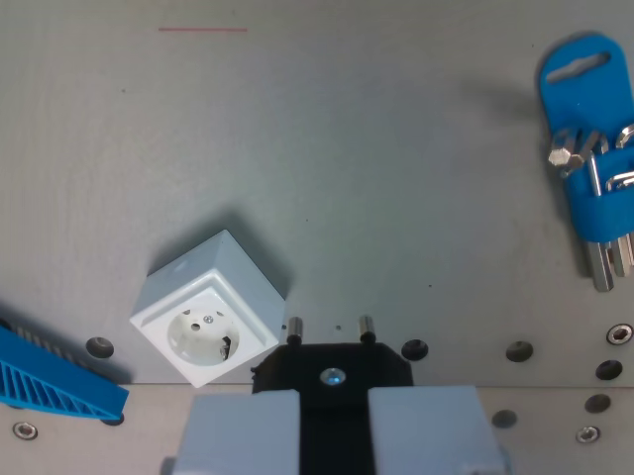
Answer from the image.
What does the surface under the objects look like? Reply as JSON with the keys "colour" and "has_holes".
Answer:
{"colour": "grey", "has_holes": true}
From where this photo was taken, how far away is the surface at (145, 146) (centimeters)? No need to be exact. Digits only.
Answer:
34
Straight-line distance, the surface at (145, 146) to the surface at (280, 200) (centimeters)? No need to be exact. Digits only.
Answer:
8
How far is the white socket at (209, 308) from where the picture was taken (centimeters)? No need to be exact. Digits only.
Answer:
33
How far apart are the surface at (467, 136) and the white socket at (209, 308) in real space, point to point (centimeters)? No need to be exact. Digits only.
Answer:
17
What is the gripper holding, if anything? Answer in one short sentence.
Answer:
The gripper isn't holding anything.
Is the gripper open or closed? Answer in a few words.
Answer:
It is open.
